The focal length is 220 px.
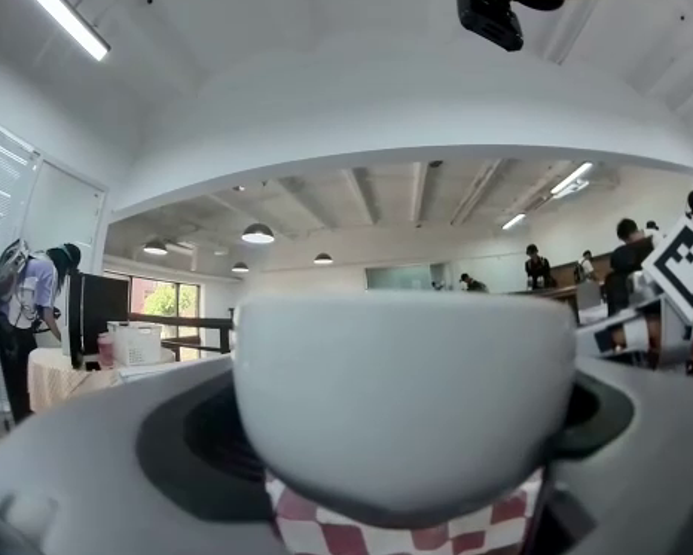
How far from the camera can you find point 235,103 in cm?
189.1

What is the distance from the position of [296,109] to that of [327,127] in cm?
41.9

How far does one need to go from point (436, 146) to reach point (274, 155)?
4.289 ft

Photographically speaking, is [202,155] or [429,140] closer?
[429,140]

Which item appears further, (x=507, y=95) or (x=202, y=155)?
(x=202, y=155)

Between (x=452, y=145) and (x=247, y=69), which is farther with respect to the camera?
(x=247, y=69)

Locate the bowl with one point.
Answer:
(406, 402)

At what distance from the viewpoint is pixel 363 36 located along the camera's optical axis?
155.6 centimetres

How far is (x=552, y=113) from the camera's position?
3.710 ft

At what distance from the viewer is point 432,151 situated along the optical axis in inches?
56.08

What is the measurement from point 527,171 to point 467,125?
368.0cm

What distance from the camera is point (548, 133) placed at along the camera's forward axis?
1144 millimetres

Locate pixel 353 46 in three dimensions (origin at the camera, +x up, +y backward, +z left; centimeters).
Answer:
(229.2, -158.1, 6.2)

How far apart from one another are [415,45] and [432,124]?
108.6 centimetres

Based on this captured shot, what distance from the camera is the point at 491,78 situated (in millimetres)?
1274

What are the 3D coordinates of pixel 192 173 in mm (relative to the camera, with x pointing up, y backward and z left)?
(954, -1943, 1568)

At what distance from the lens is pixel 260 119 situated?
1.78 m

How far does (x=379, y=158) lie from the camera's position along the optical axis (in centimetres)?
156.9
